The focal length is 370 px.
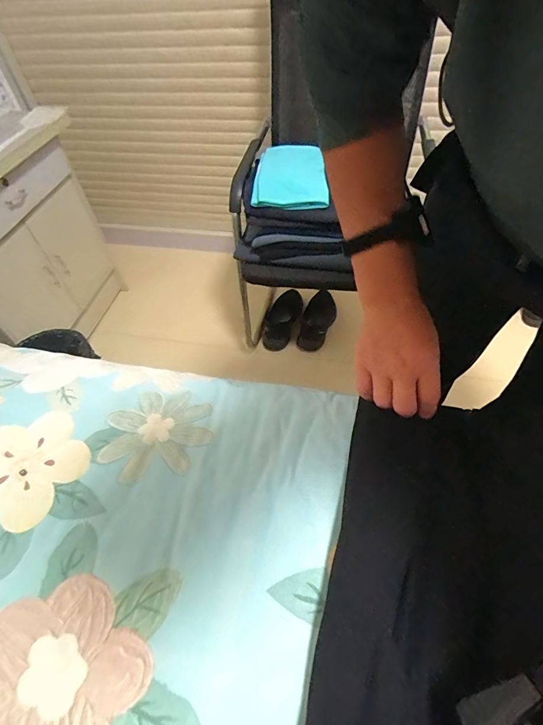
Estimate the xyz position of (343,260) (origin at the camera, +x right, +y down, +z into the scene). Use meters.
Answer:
(0.183, -0.258, 0.929)

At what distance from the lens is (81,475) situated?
1.622 feet

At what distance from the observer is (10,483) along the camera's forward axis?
0.49 m

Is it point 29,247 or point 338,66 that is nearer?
point 338,66

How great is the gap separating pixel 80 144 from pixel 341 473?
1387 millimetres

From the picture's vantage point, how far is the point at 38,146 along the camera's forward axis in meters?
1.06

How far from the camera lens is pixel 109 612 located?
398 millimetres

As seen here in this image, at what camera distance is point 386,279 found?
434 millimetres

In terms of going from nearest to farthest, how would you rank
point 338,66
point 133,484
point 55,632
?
1. point 338,66
2. point 55,632
3. point 133,484

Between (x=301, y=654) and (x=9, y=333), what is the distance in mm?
1214

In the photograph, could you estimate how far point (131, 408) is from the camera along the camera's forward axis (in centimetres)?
56.0

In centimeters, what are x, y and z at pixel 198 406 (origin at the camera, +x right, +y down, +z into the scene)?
(-11.3, 6.7, 56.6)

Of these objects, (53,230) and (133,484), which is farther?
(53,230)

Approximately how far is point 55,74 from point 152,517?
66.75 inches

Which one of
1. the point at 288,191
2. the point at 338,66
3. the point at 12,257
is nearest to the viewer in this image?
the point at 338,66

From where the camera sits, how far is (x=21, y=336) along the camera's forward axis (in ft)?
3.89

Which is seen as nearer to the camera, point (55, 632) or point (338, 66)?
point (338, 66)

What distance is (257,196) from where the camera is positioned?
885 millimetres

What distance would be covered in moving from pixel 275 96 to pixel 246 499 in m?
1.11

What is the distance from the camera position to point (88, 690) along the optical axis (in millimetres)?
364

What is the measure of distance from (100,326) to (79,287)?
17.4 cm

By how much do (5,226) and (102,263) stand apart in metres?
0.42

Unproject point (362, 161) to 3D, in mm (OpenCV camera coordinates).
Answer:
(102, -225, 413)
